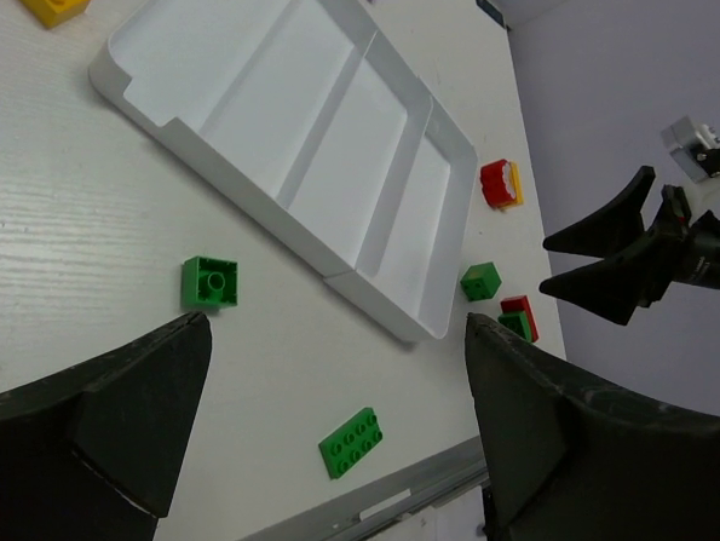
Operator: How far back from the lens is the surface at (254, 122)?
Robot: Looks like 16 inches.
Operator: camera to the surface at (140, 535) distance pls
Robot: Its depth is about 4 inches.
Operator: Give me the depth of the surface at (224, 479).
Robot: 13 inches.
